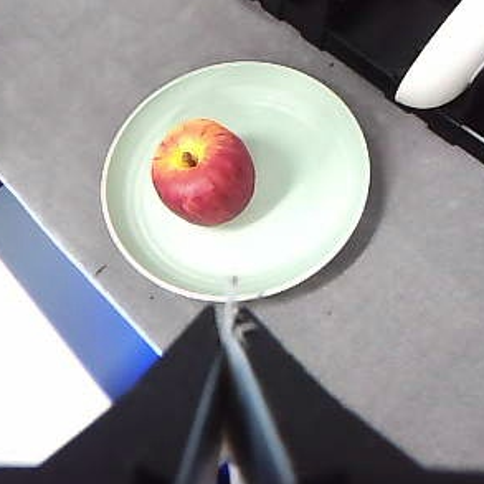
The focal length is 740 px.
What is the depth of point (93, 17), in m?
0.670
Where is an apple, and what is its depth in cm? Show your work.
Location: (204, 172)
Endpoints: (165, 135), (242, 212)
Size in pixels = √((242 - 165)² + (212 - 135)²) = 109 px
Actual size ≈ 7.8 cm
Depth = focal length · actual size / size in pixels = 740 · 7.8 / 109 = 53.0 cm
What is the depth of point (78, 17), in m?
0.673
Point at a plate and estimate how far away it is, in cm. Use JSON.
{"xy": [306, 184], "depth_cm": 55.6}
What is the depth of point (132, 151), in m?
0.587
